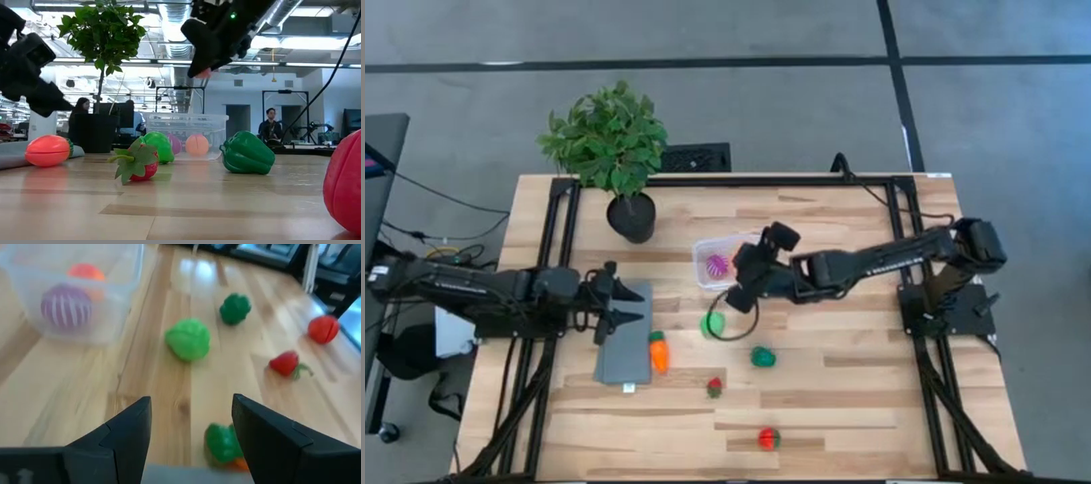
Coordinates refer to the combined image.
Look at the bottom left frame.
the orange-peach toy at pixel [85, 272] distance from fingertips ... 26cm.
